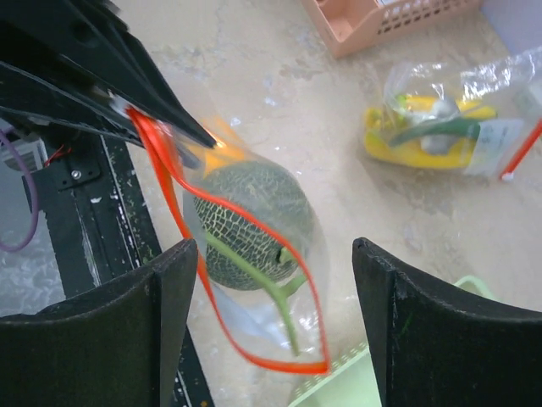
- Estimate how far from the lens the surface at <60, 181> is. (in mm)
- Estimated at 512 millimetres.
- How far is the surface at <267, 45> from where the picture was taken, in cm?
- About 60.1 centimetres.
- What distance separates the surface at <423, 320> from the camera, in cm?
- 7.7 centimetres from the camera.
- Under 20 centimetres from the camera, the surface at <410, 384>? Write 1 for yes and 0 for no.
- 1
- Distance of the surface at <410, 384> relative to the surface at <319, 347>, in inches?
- Best guess: 16.1 inches.
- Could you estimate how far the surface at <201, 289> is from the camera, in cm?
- Roughly 48.7 centimetres from the viewpoint.
